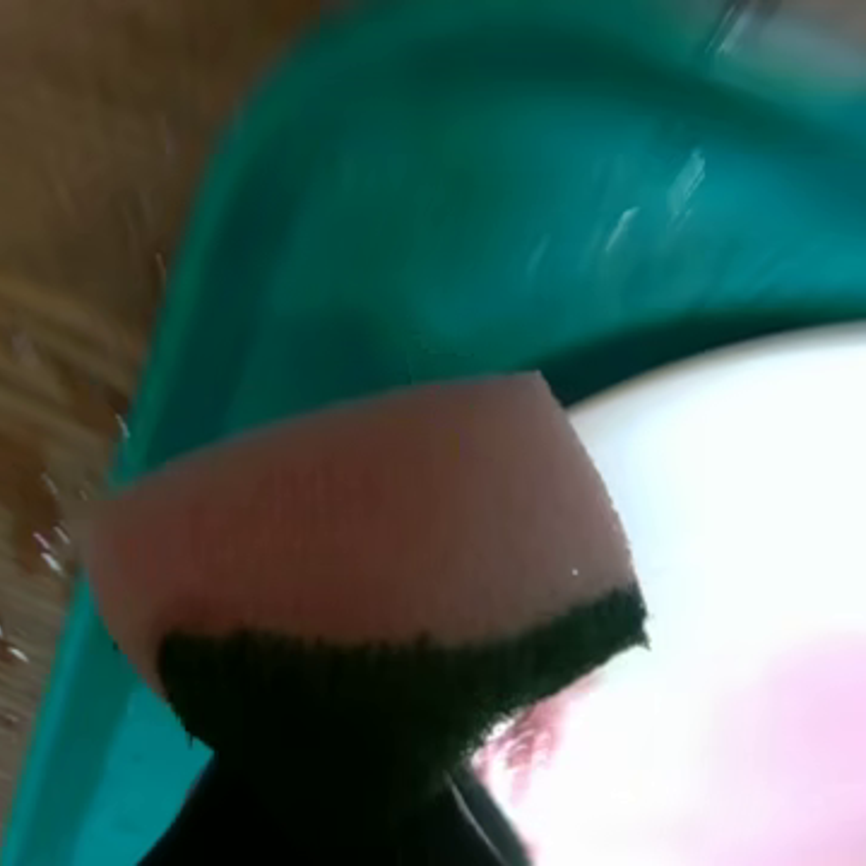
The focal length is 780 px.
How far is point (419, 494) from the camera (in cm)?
7.0
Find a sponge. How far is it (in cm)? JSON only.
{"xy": [364, 578], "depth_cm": 6.6}
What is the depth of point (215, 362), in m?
0.141
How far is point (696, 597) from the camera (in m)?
0.141
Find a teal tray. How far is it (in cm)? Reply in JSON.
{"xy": [573, 188], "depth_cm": 12.2}
